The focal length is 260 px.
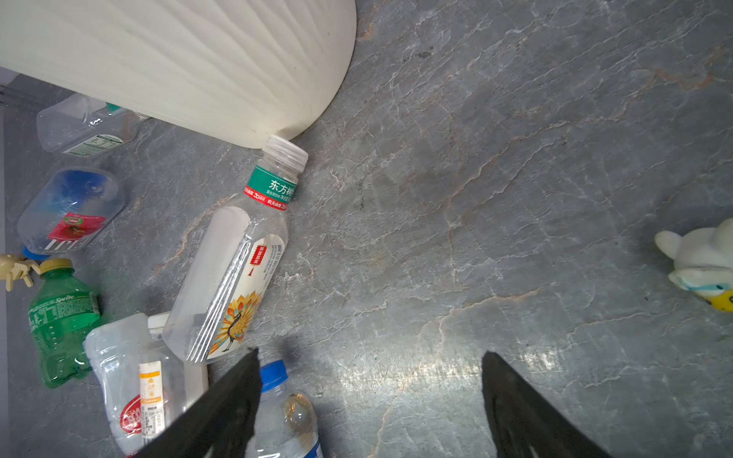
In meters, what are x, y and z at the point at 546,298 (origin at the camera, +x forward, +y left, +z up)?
(0.194, -0.132, -0.055)

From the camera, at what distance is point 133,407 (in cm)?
27.3

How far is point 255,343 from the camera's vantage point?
0.928 ft

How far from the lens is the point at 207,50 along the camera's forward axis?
0.510 ft

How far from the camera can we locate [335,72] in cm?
24.7

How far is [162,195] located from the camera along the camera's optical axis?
13.86 inches

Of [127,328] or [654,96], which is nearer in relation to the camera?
[654,96]

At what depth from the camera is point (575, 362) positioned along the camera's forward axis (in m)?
0.185

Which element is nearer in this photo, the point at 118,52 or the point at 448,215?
the point at 118,52

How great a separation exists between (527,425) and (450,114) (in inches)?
8.38

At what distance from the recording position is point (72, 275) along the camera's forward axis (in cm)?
38.3

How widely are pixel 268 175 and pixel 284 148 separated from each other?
1.10 inches

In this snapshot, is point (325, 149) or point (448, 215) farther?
point (325, 149)

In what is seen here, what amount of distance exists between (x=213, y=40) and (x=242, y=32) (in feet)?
0.060

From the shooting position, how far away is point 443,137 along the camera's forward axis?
8.93 inches

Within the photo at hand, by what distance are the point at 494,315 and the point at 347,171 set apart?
0.176 m

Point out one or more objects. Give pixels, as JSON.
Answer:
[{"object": "blue-capped water bottle", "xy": [285, 412]}]

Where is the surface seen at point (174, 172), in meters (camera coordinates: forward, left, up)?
(0.346, 0.266, 0.060)
